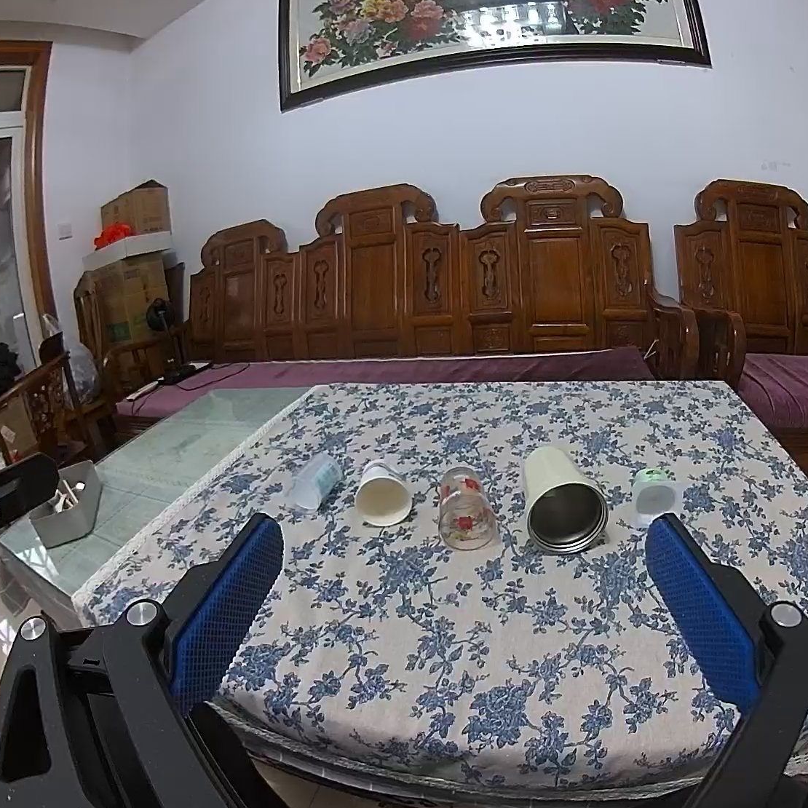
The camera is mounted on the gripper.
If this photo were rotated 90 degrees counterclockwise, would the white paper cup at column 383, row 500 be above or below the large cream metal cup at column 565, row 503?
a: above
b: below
b
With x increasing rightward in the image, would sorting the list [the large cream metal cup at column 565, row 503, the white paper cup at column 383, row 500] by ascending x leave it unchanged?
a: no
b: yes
a
